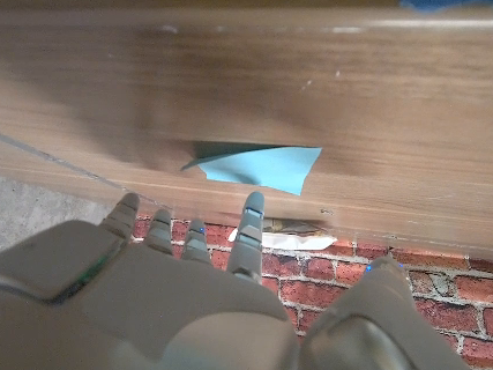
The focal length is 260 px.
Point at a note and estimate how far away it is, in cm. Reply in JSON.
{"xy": [261, 167], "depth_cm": 15.8}
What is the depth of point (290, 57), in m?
0.070
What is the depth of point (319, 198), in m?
0.234
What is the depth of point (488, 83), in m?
0.069
